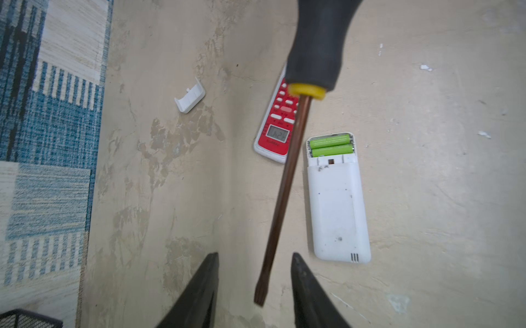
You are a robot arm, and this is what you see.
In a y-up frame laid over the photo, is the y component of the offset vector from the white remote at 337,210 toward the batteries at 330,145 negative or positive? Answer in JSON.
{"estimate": "positive"}
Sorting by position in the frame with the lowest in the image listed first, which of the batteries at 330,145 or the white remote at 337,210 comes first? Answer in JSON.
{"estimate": "the white remote"}
